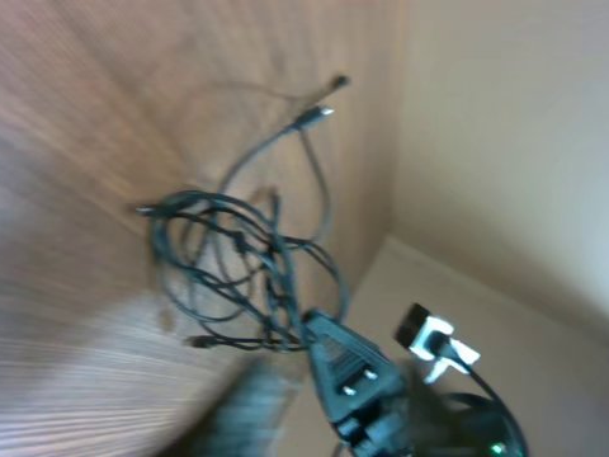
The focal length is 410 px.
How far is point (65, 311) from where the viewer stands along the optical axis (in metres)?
0.243

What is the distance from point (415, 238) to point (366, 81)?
2.042 feet

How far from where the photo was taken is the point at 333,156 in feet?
1.587

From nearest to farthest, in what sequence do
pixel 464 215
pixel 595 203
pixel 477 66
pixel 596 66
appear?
pixel 596 66 < pixel 477 66 < pixel 595 203 < pixel 464 215

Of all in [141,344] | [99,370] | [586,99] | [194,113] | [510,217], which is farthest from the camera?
[510,217]

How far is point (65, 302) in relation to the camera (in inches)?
9.44

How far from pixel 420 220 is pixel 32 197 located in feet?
2.712

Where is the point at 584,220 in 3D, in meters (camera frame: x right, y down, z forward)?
(0.450, -0.013, 0.621)

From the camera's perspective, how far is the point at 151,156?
24.3 centimetres

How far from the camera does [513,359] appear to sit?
96.6 cm

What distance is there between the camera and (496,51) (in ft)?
1.527

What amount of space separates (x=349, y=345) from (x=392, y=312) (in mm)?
758

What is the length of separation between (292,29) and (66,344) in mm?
255

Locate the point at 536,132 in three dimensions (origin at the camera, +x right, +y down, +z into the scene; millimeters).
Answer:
(314, -130, 531)

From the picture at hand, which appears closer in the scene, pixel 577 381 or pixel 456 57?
pixel 456 57

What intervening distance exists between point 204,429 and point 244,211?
12.03 inches

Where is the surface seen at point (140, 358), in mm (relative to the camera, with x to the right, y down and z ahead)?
(-128, 102, 332)

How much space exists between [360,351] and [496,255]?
2.154ft

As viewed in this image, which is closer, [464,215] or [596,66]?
[596,66]

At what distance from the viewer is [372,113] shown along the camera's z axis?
0.531m

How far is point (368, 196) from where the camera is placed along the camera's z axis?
711 millimetres

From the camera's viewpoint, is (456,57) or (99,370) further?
(456,57)

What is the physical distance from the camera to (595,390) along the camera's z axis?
3.000 feet
